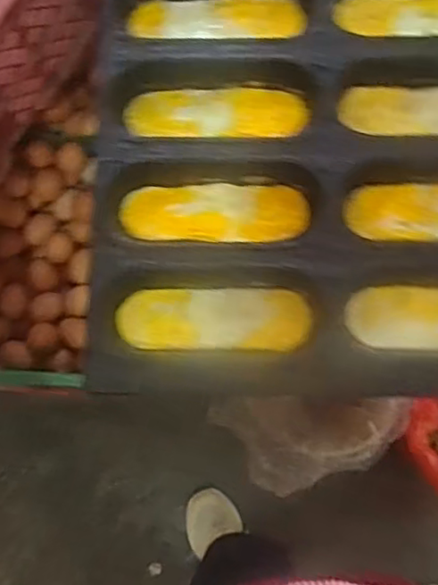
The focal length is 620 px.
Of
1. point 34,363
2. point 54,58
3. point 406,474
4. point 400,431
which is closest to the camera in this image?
point 54,58

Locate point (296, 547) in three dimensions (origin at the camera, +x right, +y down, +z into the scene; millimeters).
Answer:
(145, 478, 1185)

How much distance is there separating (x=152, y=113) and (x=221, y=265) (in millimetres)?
157

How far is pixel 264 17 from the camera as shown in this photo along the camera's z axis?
587 millimetres

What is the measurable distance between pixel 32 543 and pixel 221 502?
37.7 cm

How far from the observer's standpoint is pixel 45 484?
1.25 metres

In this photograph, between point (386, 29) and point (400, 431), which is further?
point (400, 431)

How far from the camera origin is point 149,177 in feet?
1.77

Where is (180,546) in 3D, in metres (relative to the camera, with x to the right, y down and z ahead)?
(-0.073, 0.477, 1.192)

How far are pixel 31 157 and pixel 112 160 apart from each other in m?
0.36

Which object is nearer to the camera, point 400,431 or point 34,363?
point 34,363

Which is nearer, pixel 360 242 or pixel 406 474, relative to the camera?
pixel 360 242

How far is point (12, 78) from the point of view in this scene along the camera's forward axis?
0.71 m

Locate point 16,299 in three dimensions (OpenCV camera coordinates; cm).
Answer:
(-28.0, 0.9, 85.9)

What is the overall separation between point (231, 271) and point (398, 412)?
0.56 metres

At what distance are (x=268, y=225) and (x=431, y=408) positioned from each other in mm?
582

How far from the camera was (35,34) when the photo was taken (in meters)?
0.70

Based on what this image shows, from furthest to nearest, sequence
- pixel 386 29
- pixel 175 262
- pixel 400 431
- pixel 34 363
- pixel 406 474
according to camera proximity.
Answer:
pixel 406 474, pixel 400 431, pixel 34 363, pixel 386 29, pixel 175 262

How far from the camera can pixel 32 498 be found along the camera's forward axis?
1250mm

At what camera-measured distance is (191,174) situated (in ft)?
1.81

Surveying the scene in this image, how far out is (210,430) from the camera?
4.079ft

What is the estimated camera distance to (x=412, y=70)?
1.888 ft

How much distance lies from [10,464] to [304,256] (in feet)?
3.17
